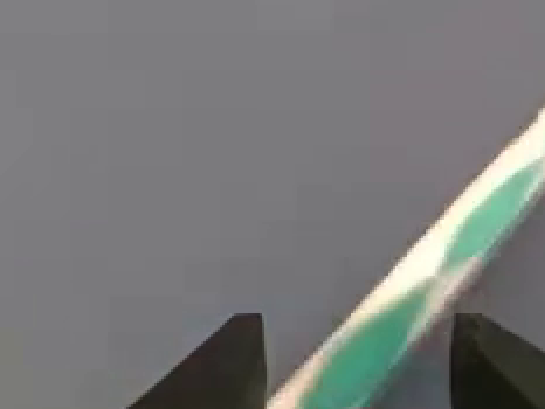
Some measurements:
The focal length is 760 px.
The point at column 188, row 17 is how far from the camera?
0.143 m.
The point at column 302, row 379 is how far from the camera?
0.126 m.
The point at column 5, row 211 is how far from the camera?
0.145 m.
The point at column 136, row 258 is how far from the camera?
0.137 m.
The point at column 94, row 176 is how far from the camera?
0.142 m.
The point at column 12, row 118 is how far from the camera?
0.148 m.
